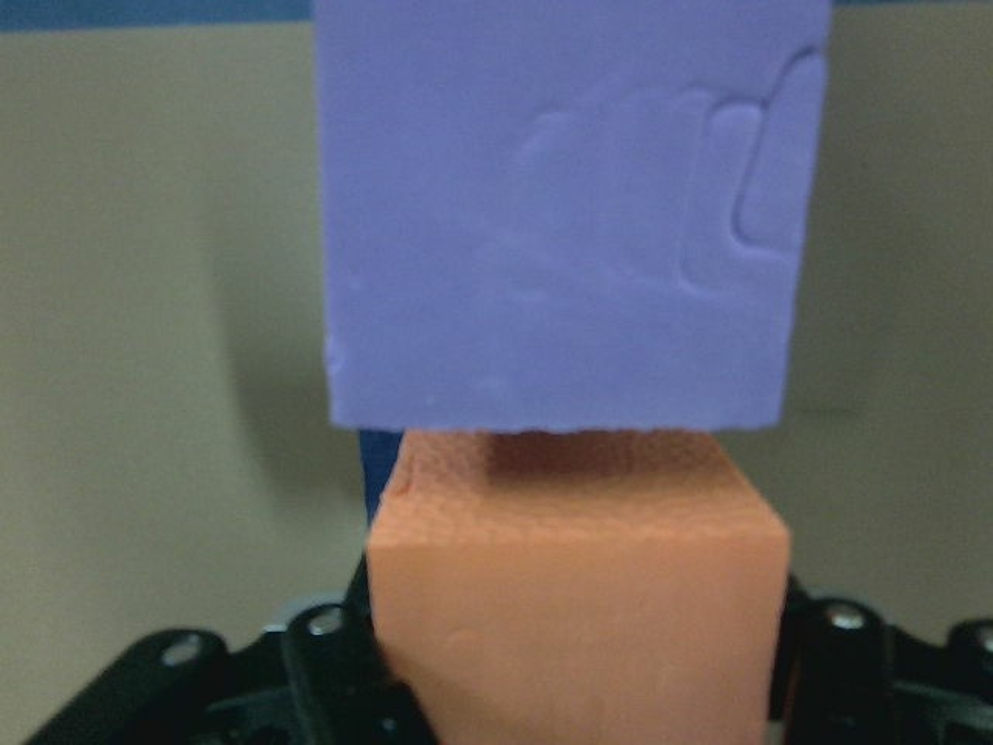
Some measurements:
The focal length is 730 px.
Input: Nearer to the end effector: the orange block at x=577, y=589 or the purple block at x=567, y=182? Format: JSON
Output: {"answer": "orange block"}
